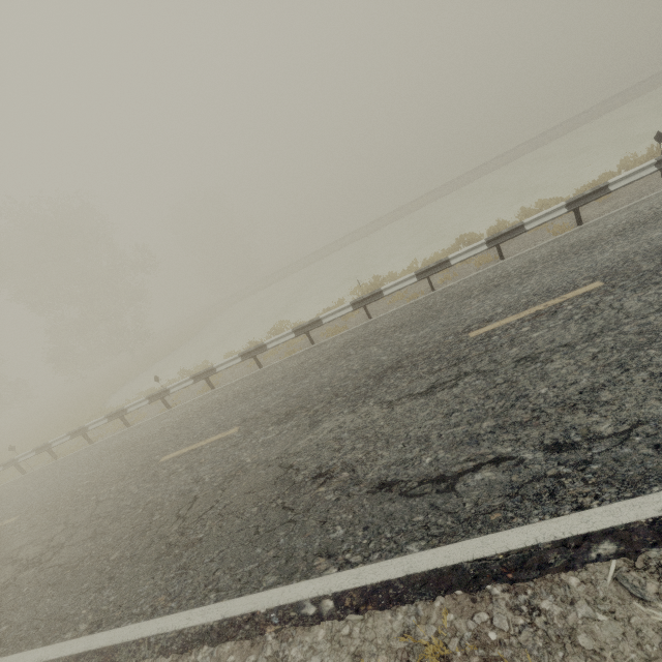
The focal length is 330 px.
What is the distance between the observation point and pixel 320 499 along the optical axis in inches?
170

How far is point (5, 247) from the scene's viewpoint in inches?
1091

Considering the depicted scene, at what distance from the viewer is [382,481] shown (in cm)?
409

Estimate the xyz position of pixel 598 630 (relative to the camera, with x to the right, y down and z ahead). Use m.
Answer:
(1.84, 2.06, 2.28)

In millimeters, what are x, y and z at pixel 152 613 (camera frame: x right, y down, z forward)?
(-2186, 3465, 4055)

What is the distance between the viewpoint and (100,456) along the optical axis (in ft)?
34.3

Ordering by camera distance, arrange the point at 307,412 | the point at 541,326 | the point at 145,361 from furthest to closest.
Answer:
the point at 145,361 > the point at 307,412 > the point at 541,326

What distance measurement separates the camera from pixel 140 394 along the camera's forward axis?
16.6 m

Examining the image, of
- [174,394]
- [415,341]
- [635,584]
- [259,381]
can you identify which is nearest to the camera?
[635,584]

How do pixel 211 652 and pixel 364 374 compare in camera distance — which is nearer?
pixel 211 652

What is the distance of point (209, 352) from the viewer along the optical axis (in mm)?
22031

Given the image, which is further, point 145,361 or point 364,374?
point 145,361

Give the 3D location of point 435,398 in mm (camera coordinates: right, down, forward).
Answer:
(1564, 1009, 4930)

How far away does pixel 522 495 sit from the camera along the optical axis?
3.15 metres

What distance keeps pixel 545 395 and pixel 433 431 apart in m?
1.41

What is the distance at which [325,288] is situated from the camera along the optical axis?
2302 cm

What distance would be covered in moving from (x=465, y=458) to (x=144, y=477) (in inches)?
276

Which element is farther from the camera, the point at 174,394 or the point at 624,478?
the point at 174,394

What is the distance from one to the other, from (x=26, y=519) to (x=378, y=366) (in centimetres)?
999
